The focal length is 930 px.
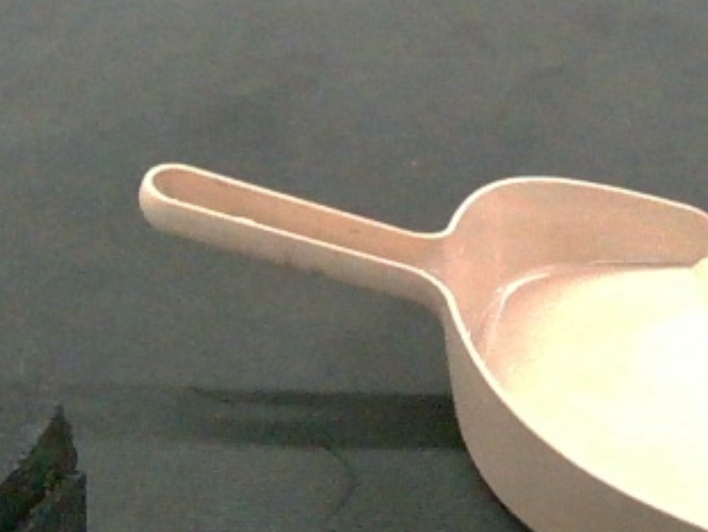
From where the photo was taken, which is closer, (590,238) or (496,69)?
(590,238)

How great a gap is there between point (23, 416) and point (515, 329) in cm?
21.5

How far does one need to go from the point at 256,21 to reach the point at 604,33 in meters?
0.320

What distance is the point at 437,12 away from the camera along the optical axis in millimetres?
872

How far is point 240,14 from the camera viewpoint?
85.8cm

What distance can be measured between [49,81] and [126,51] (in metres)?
0.082

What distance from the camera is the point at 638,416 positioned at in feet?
1.256

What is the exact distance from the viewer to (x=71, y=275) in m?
0.477

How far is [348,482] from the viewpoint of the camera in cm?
36.0

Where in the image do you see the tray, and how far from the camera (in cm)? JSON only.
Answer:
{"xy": [608, 377], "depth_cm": 40.4}

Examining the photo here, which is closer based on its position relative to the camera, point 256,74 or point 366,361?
point 366,361

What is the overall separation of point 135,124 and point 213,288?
0.222 m

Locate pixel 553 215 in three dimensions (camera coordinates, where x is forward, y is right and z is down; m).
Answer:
(0.464, 0.103, -0.026)

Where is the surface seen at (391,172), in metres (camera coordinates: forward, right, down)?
(0.586, 0.025, -0.061)

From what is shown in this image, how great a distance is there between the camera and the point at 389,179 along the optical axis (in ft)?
1.887

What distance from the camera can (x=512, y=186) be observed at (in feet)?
1.442

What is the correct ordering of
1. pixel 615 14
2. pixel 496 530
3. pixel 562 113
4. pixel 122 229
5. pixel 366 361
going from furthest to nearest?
pixel 615 14 → pixel 562 113 → pixel 122 229 → pixel 366 361 → pixel 496 530

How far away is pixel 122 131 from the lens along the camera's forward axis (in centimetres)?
63.0
